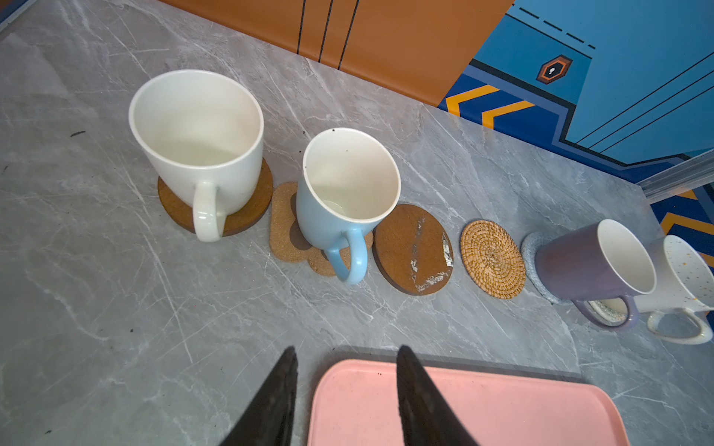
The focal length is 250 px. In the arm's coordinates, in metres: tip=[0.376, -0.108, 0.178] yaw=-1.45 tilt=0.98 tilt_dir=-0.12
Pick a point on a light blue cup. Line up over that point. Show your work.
Light blue cup: at (350, 183)
Going straight down, the gripper lands at: (288, 359)
Offset right in the picture ≈ 0.043 m
Offset up in the picture ≈ 0.154 m
Picture right, in the arm's axes = (cos(yaw), sin(yaw)) = (cos(-1.45), sin(-1.45)) = (0.121, -0.993)
Picture up, in the arm's axes = (-sin(yaw), cos(yaw)) = (0.993, 0.121)
Move = offset right * picture right + offset up * picture up = 0.043 * (0.121, -0.993) + 0.154 * (0.993, 0.121) = (0.158, -0.024) m
New position = tip + move = (0.376, -0.108) + (0.158, -0.024) = (0.534, -0.132) m
Distance to move = sqrt(0.158^2 + (-0.024)^2) = 0.160 m
Lined up before the move (within 0.02 m)? 0.160 >= 0.02, so no
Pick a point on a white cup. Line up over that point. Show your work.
White cup: at (194, 113)
Going straight down, the gripper lands at: (288, 359)
Offset right in the picture ≈ -0.104 m
Offset up in the picture ≈ 0.171 m
Picture right, in the arm's axes = (cos(yaw), sin(yaw)) = (cos(-1.45), sin(-1.45)) = (0.121, -0.993)
Picture up, in the arm's axes = (-sin(yaw), cos(yaw)) = (0.993, 0.121)
Move = offset right * picture right + offset up * picture up = -0.104 * (0.121, -0.993) + 0.171 * (0.993, 0.121) = (0.157, 0.124) m
New position = tip + move = (0.376, -0.108) + (0.157, 0.124) = (0.533, 0.016) m
Distance to move = sqrt(0.157^2 + 0.124^2) = 0.200 m
Lined up before the move (within 0.02 m)? 0.200 >= 0.02, so no
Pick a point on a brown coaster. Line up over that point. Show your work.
Brown coaster: at (412, 251)
Going straight down, the gripper lands at: (288, 359)
Offset right in the picture ≈ 0.138 m
Offset up in the picture ≈ 0.107 m
Picture right, in the arm's axes = (cos(yaw), sin(yaw)) = (cos(-1.45), sin(-1.45)) = (0.121, -0.993)
Picture up, in the arm's axes = (-sin(yaw), cos(yaw)) = (0.993, 0.121)
Move = offset right * picture right + offset up * picture up = 0.138 * (0.121, -0.993) + 0.107 * (0.993, 0.121) = (0.123, -0.124) m
New position = tip + move = (0.376, -0.108) + (0.123, -0.124) = (0.499, -0.232) m
Distance to move = sqrt(0.123^2 + (-0.124)^2) = 0.175 m
Lined up before the move (within 0.02 m)? 0.175 >= 0.02, so no
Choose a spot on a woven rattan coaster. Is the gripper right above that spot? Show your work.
Woven rattan coaster: at (492, 257)
Going straight down, the gripper lands at: (288, 359)
Offset right in the picture ≈ 0.270 m
Offset up in the picture ≈ 0.114 m
Picture right, in the arm's axes = (cos(yaw), sin(yaw)) = (cos(-1.45), sin(-1.45)) = (0.121, -0.993)
Picture up, in the arm's axes = (-sin(yaw), cos(yaw)) = (0.993, 0.121)
Move = offset right * picture right + offset up * picture up = 0.270 * (0.121, -0.993) + 0.114 * (0.993, 0.121) = (0.146, -0.254) m
New position = tip + move = (0.376, -0.108) + (0.146, -0.254) = (0.522, -0.362) m
Distance to move = sqrt(0.146^2 + (-0.254)^2) = 0.293 m
Lined up (within 0.02 m)? 0.293 >= 0.02, so no
